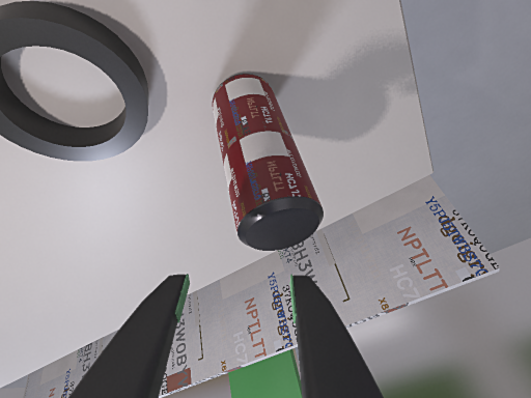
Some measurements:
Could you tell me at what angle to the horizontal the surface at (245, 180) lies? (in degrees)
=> 90 deg
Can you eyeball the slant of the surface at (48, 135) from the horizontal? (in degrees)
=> 89 deg
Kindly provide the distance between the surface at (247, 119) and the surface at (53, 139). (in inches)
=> 5.8 inches
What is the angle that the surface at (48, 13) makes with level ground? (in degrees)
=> 90 deg
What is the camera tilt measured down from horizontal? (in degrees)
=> 37 deg
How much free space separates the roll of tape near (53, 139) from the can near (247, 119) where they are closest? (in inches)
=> 1.9 inches
